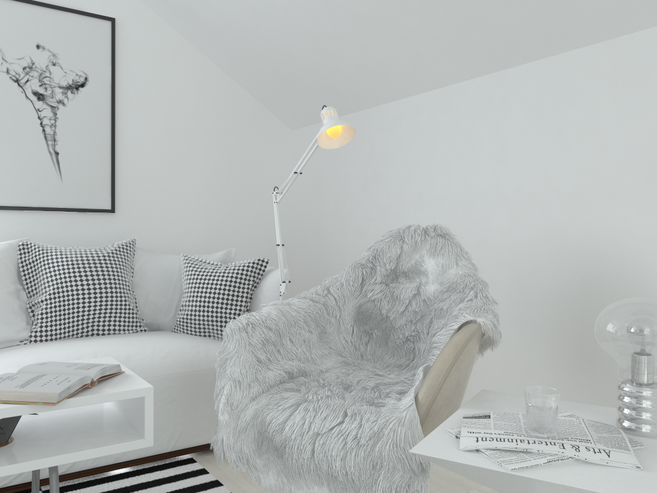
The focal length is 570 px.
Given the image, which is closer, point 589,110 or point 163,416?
point 589,110

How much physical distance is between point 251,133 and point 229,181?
0.35m

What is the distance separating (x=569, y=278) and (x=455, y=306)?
0.62 m

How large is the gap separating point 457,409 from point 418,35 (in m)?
1.60

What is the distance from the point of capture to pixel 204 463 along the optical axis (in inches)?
90.3

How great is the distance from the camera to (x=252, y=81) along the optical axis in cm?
346

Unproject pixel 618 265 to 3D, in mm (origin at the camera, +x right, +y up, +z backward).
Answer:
(1015, -66, -1989)

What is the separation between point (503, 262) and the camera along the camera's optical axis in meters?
2.39

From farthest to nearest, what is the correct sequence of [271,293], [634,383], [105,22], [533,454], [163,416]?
1. [105,22]
2. [271,293]
3. [163,416]
4. [634,383]
5. [533,454]

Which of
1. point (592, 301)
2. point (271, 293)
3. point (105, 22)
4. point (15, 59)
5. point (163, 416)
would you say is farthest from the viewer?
point (105, 22)

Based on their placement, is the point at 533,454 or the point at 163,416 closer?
the point at 533,454

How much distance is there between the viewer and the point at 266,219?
3.71 metres

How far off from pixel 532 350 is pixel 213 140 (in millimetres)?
2216

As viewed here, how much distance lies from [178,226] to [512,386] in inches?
81.2

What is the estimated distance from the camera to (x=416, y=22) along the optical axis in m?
2.38

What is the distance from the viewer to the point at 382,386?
1633mm

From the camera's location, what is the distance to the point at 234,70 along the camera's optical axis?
3445mm

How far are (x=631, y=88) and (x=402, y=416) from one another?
1.41 metres

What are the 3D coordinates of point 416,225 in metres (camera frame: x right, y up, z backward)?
(0.32, 0.08, -2.08)

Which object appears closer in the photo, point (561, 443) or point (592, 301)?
point (561, 443)

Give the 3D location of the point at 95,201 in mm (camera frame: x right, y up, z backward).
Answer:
(-1269, 246, -3096)

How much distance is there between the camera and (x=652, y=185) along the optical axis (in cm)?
190

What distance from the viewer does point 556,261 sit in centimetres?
219
